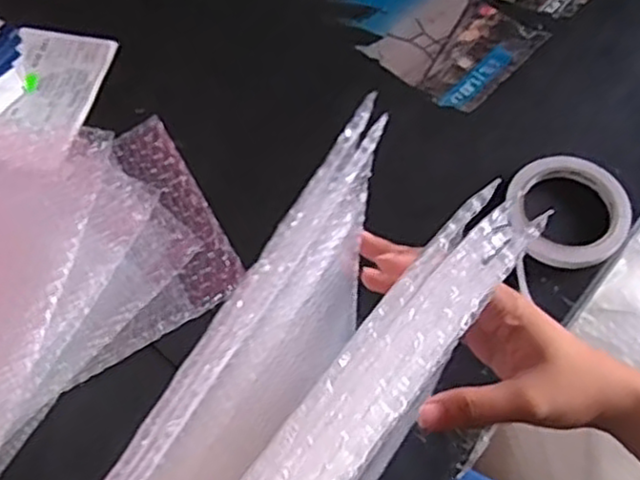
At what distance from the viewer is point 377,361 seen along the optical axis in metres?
0.245

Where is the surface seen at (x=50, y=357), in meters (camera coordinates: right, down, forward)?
(-0.200, 0.087, 0.541)

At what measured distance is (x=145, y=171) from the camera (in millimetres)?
619

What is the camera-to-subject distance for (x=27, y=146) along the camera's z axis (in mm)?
617

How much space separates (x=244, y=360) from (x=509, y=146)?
0.406 metres

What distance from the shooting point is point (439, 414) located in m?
0.354

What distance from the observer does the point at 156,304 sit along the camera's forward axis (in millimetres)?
568

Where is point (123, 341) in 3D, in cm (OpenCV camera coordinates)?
(-15.2, 7.9, 56.6)

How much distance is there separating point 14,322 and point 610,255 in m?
0.470

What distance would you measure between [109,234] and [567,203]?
14.93 inches

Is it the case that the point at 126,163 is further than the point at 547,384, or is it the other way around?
the point at 126,163

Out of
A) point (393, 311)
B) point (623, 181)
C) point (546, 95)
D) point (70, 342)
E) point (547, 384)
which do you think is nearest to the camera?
point (393, 311)

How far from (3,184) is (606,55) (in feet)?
1.840

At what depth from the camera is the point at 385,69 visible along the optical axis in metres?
0.693

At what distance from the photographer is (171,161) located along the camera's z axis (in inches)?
24.45

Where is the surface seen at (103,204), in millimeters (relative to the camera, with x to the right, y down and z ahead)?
(-172, -28, 583)

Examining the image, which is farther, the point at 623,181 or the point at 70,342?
the point at 623,181

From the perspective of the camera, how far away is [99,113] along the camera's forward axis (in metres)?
0.703

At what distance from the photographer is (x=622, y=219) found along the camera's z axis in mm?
591

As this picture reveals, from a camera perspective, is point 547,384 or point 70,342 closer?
point 547,384

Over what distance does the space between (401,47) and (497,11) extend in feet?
0.346

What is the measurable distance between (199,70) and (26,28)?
18.0 centimetres

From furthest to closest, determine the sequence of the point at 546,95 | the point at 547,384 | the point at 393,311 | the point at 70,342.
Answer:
1. the point at 546,95
2. the point at 70,342
3. the point at 547,384
4. the point at 393,311
